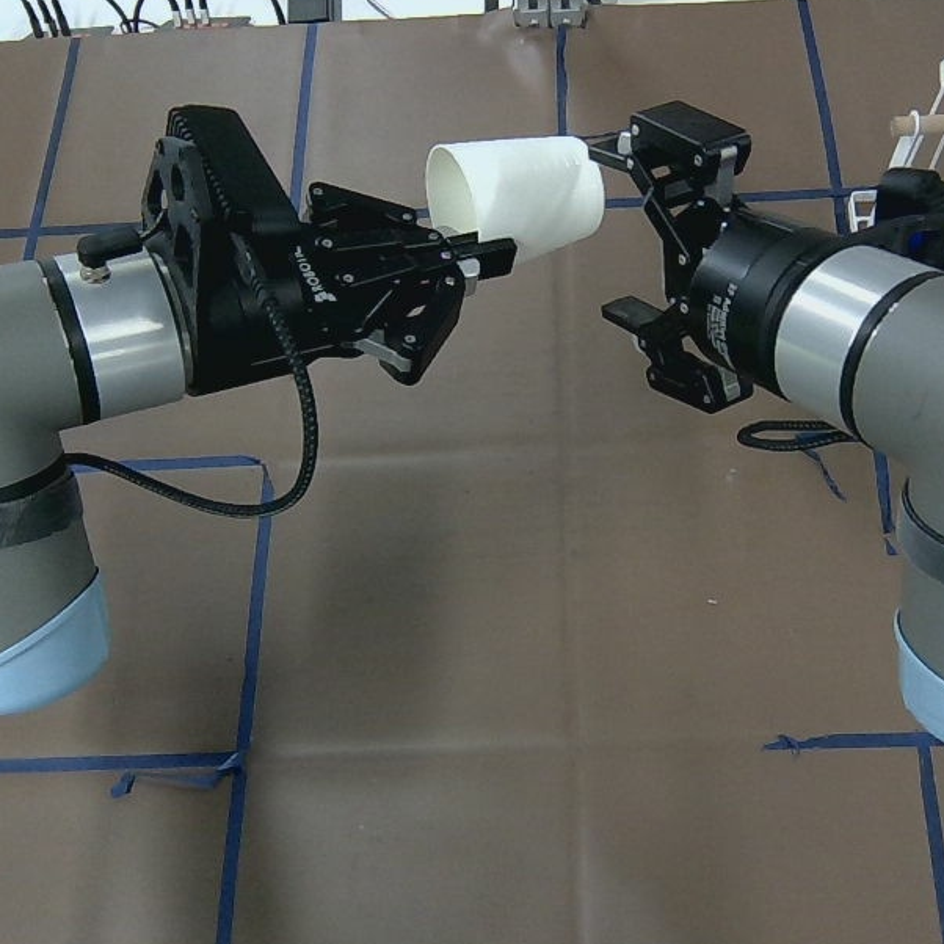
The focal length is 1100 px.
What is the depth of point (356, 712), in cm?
80.5
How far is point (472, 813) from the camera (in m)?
0.772
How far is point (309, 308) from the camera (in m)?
0.520
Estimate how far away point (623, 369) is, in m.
0.910
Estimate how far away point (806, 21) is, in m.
1.053
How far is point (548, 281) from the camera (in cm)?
94.9
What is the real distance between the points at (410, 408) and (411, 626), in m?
0.186
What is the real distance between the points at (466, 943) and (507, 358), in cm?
45.2
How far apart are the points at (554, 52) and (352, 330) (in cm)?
62.8
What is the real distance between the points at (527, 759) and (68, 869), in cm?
33.1
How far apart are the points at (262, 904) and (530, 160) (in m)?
0.529
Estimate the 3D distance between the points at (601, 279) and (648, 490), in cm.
20.2
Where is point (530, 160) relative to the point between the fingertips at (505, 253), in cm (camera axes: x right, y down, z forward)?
1.4, -4.9, -0.4
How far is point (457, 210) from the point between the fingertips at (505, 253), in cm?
6.6
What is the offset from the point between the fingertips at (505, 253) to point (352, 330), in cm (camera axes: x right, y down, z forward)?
-7.1, 5.1, -7.4
